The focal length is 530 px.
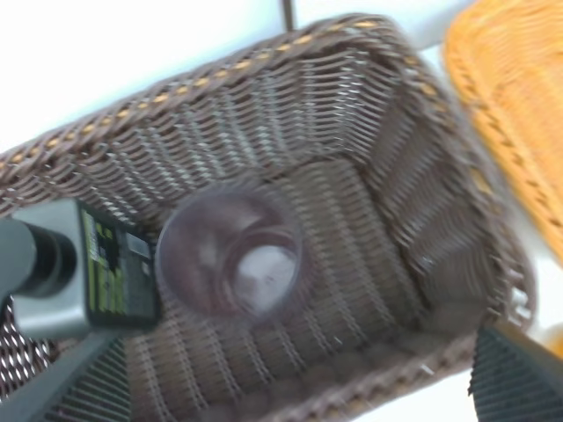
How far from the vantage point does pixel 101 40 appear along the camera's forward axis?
0.290 meters

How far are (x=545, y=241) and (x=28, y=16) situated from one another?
277 mm

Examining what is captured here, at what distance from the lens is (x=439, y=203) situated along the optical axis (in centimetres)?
27.5

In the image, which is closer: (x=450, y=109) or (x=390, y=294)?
(x=450, y=109)

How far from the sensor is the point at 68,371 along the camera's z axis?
9.8 cm

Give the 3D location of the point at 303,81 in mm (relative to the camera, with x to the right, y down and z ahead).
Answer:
(10, -74, 296)

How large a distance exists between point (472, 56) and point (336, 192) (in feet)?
0.371

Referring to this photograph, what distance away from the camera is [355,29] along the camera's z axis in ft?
0.903

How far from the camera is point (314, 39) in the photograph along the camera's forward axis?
276mm

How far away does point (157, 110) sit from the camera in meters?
0.280

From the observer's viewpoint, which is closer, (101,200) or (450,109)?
(450,109)

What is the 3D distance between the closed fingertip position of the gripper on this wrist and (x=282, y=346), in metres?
0.205

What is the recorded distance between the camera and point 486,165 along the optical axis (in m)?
0.244

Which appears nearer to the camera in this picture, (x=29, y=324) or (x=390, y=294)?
(x=29, y=324)

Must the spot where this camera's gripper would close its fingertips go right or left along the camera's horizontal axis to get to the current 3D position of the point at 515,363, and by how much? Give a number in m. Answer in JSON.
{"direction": "right", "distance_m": 0.040}

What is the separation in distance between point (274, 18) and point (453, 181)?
0.467ft

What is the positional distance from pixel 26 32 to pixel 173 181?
111 mm

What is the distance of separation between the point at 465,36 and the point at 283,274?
17.8 cm

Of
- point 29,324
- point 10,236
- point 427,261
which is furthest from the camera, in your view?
point 427,261

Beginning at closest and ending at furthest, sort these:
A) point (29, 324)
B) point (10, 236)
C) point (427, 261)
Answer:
point (10, 236) → point (29, 324) → point (427, 261)

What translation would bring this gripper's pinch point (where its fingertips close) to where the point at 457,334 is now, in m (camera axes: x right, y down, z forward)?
(0.073, 0.023, 0.116)

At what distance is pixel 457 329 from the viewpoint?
0.250m

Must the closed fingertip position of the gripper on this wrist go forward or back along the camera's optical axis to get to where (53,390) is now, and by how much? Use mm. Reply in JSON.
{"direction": "back", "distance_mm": 32}

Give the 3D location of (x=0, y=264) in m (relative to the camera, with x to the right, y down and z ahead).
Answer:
(-0.112, 0.020, 0.211)

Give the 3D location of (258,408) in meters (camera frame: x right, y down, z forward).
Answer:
(-0.014, 0.097, 0.270)

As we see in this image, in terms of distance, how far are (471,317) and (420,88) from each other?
11.2cm

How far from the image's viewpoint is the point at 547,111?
33.9 centimetres
